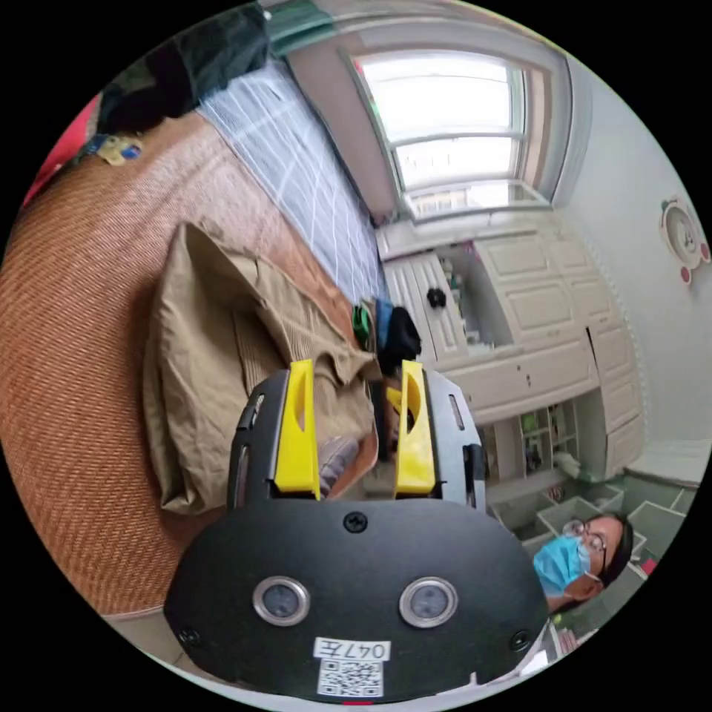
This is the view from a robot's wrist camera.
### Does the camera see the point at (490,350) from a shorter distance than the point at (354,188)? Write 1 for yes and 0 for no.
1

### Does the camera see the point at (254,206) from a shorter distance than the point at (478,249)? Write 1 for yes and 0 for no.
1

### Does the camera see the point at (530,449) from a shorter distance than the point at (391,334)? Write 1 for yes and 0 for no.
0

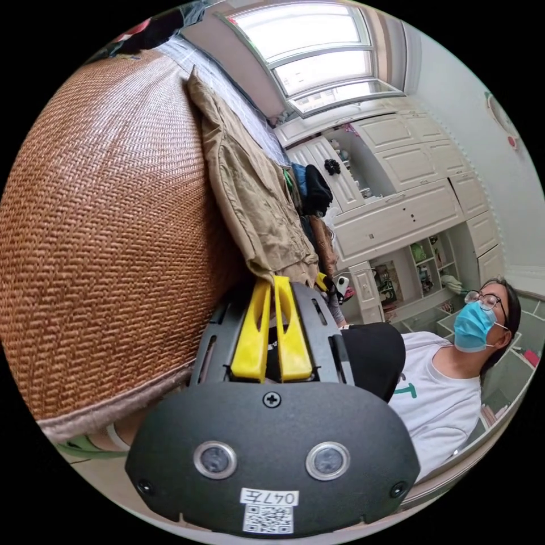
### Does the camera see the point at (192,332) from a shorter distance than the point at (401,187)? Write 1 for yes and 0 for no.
1

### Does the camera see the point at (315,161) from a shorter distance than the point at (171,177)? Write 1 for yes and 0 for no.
0

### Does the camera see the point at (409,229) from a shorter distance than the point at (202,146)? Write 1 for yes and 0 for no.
0

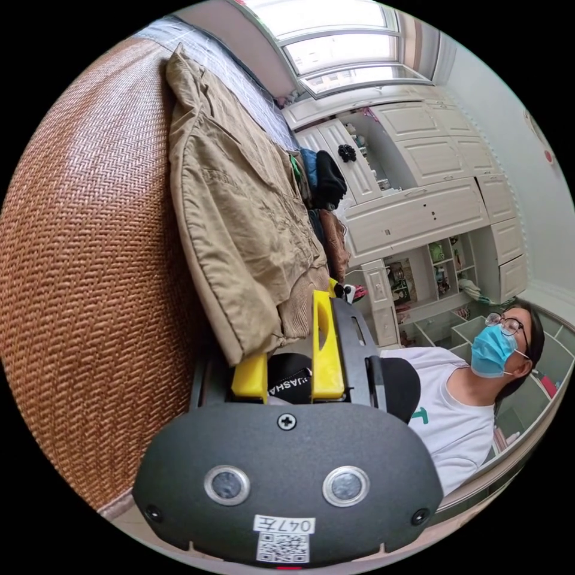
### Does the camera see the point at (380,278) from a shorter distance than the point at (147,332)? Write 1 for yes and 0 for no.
0

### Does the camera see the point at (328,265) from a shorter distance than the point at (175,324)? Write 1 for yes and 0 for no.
0

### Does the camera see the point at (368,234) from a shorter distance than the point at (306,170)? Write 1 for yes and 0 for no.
0

